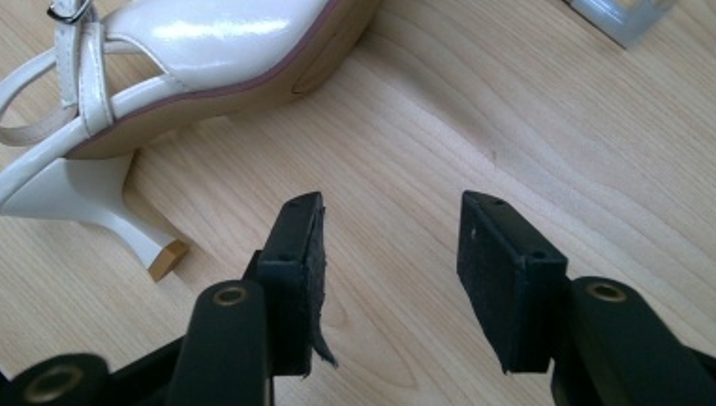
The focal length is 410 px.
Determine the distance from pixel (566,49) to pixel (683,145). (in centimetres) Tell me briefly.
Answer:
Around 7 cm, point to point.
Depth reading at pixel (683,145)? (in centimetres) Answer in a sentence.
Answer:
Pixel (683,145) sits about 19 cm away.
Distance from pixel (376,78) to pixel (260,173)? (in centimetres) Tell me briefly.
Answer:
About 7 cm, straight-line.
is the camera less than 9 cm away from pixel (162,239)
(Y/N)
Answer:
N
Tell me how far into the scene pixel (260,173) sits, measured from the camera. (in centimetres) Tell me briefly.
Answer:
Approximately 19 cm.
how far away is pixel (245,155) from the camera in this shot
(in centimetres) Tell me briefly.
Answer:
Around 19 cm.
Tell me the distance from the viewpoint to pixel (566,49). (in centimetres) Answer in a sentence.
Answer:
I'd say 20 cm.
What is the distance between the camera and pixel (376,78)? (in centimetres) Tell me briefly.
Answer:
20 cm or so.
